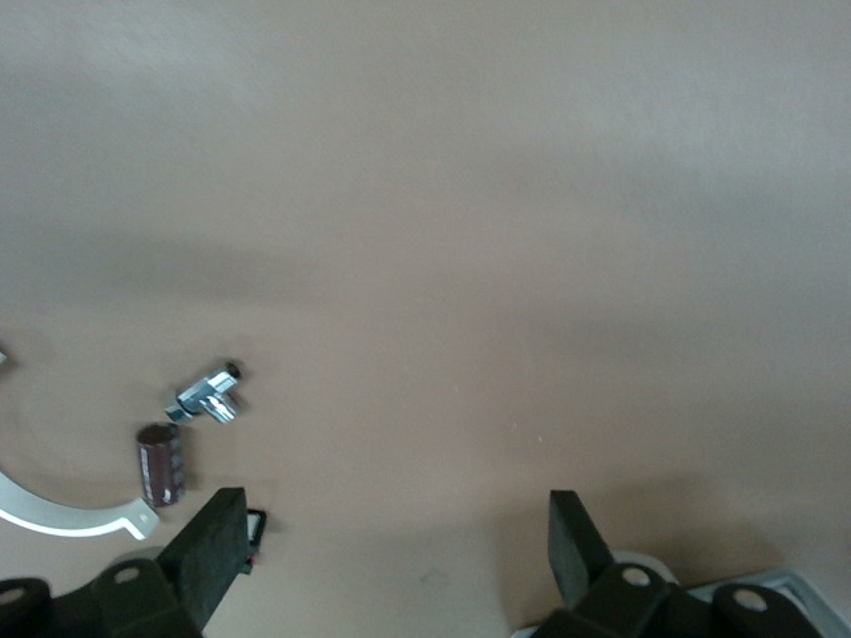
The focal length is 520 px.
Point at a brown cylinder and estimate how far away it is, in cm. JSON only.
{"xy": [161, 463], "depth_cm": 39.0}
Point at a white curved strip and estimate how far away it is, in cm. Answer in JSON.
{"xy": [53, 511], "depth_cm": 42.7}
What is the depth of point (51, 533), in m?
0.41
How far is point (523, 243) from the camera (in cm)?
36.1
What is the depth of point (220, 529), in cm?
13.2
